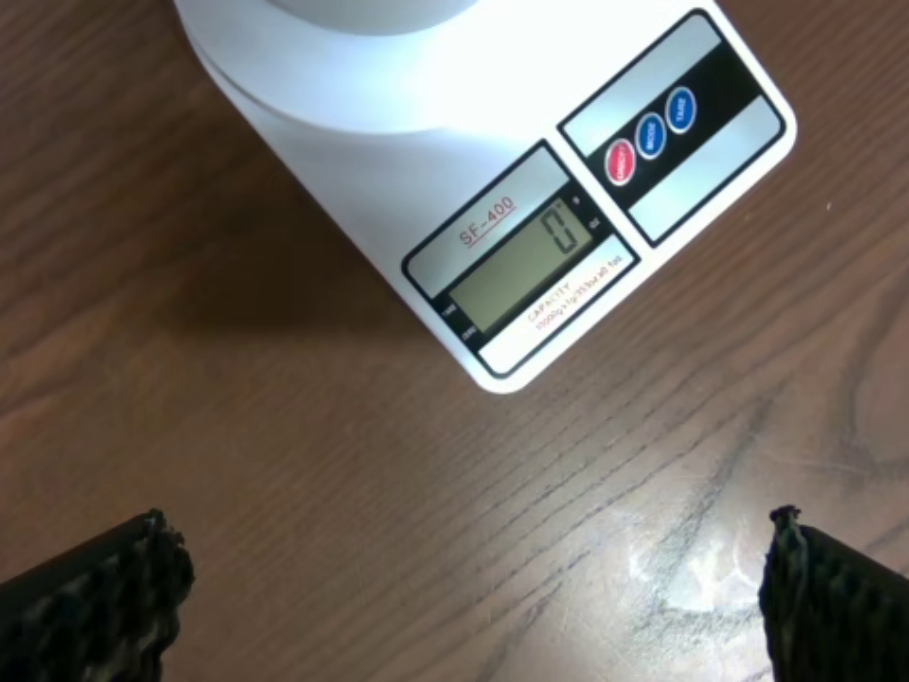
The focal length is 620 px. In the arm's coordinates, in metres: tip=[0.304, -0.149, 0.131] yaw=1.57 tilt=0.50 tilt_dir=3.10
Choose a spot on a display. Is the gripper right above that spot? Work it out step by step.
Display: at (548, 243)
Where the gripper would land: (469, 445)
Offset right in the picture: about 0.026 m
Offset up in the picture: about 0.073 m
Picture right, in the arm's axes = (cos(yaw), sin(yaw)) = (cos(1.57), sin(1.57)) = (0.001, 1.000)
Picture up, in the arm's axes = (-sin(yaw), cos(yaw)) = (-1.000, 0.001)
Move = offset right * picture right + offset up * picture up = 0.026 * (0.001, 1.000) + 0.073 * (-1.000, 0.001) = (-0.073, 0.026) m
Goal = tip + move = (0.304, -0.149) + (-0.073, 0.026) = (0.231, -0.123) m
Distance to move = sqrt((-0.073)^2 + 0.026^2) = 0.077 m
Lined up (within 0.02 m)? 0.077 >= 0.02, so no
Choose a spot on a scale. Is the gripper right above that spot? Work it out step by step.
Scale: at (523, 139)
Where the gripper would land: (469, 445)
Offset right in the picture: about 0.017 m
Offset up in the picture: about 0.109 m
Picture right, in the arm's axes = (cos(yaw), sin(yaw)) = (cos(1.57), sin(1.57)) = (0.001, 1.000)
Picture up, in the arm's axes = (-sin(yaw), cos(yaw)) = (-1.000, 0.001)
Move = offset right * picture right + offset up * picture up = 0.017 * (0.001, 1.000) + 0.109 * (-1.000, 0.001) = (-0.109, 0.017) m
Goal = tip + move = (0.304, -0.149) + (-0.109, 0.017) = (0.195, -0.132) m
Distance to move = sqrt((-0.109)^2 + 0.017^2) = 0.110 m
Lined up (within 0.02 m)? 0.110 >= 0.02, so no
